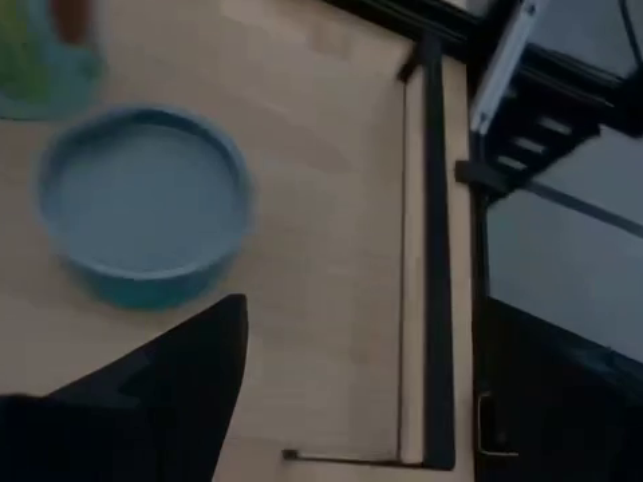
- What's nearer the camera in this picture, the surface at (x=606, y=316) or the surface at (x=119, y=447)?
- the surface at (x=119, y=447)
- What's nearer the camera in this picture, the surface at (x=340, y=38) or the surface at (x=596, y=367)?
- the surface at (x=596, y=367)
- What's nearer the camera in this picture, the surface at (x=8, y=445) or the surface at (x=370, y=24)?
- the surface at (x=8, y=445)
